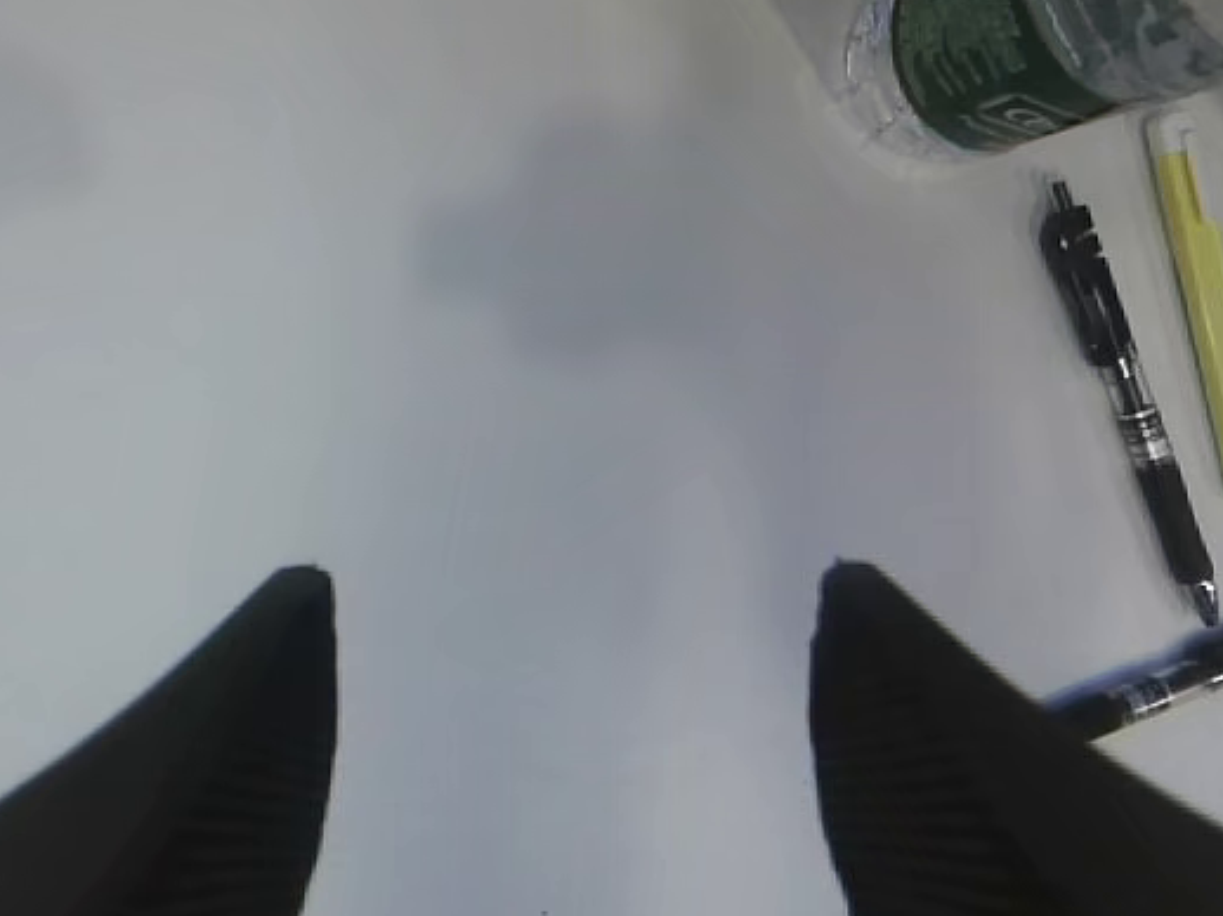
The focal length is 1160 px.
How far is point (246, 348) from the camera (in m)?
0.287
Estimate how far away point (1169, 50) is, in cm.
24.2
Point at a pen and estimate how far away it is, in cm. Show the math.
Pixel: (1070, 246)
Endpoints: (1048, 180), (1202, 619)
Size in pixels = √((1202 - 1048)² + (619 - 180)²) = 465 px
Real size ≈ 14.5 cm
Distance = focal length × real size / size in pixels = 1160 × 14.5 / 465 = 36.2 cm
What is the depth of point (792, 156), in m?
0.333
